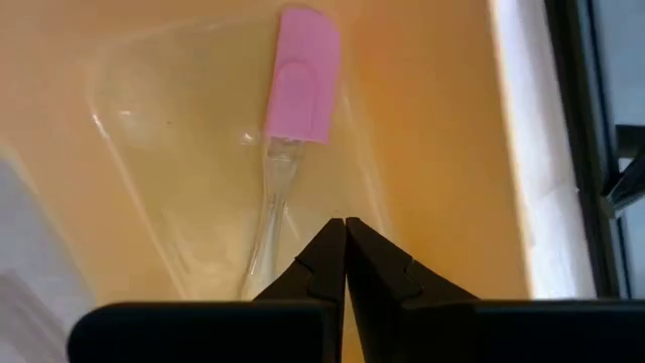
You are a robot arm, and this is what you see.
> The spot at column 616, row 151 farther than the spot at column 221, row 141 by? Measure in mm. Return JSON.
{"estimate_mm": 85}
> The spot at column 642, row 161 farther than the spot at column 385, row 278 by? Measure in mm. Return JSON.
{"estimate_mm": 173}
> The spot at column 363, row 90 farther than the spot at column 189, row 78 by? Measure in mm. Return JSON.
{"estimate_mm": 25}
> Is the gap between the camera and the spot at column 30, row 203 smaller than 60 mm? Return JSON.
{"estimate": false}
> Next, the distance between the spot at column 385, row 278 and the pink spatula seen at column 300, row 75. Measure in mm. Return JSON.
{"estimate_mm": 115}
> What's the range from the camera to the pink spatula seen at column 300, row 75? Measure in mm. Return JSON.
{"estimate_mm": 155}
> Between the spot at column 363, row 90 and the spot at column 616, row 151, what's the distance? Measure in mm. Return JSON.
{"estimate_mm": 208}
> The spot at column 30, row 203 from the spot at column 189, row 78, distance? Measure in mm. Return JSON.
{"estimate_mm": 81}
